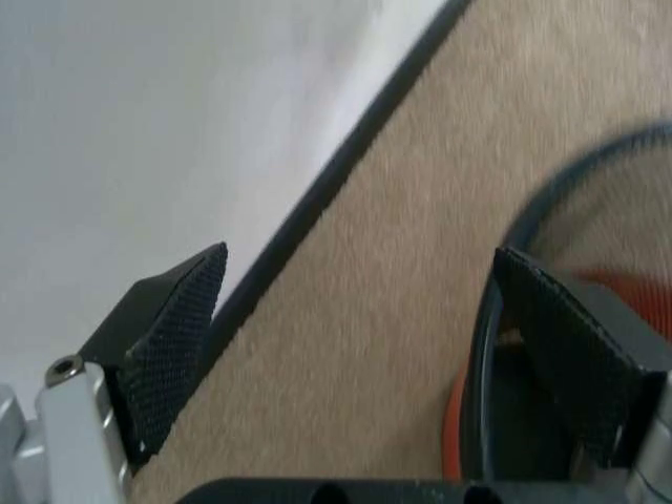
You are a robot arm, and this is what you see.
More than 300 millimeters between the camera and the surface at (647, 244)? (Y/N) N
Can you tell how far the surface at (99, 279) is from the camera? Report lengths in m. 0.237 meters
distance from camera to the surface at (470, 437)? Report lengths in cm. 13.4 centimeters
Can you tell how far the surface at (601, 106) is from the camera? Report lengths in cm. 44.4 centimeters
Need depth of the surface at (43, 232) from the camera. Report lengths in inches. 7.6 inches
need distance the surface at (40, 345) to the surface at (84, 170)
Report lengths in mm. 100 millimeters
